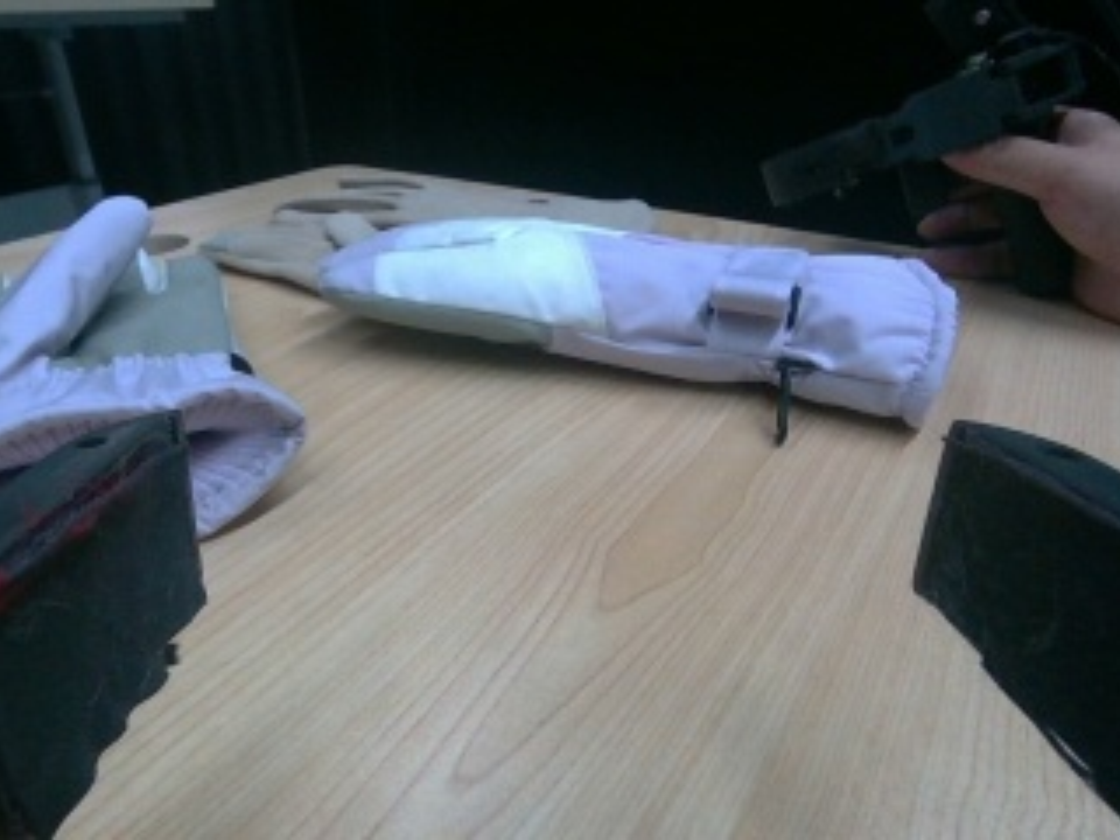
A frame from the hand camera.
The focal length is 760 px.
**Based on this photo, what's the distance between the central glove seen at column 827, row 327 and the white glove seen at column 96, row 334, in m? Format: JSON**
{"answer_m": 0.271}

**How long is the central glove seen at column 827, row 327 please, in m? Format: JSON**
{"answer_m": 0.223}

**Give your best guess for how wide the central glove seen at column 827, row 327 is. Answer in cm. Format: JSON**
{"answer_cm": 5.3}

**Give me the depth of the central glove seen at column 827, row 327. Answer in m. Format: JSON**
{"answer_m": 0.264}

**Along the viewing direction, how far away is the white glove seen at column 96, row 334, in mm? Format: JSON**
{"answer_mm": 292}

